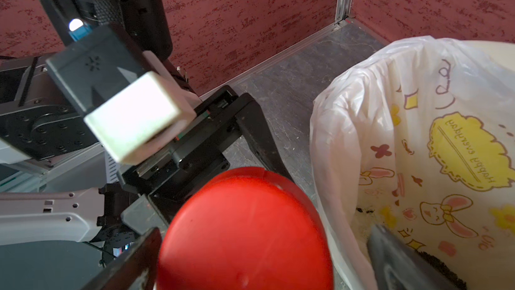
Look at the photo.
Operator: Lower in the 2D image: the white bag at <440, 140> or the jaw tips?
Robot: the jaw tips
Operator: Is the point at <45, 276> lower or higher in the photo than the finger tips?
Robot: lower
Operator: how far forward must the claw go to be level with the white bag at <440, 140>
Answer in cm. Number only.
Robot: 16.4
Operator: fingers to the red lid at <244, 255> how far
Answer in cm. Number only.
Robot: 2.2
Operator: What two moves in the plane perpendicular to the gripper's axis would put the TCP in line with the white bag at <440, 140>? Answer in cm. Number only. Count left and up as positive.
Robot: (-21.8, -5.1)
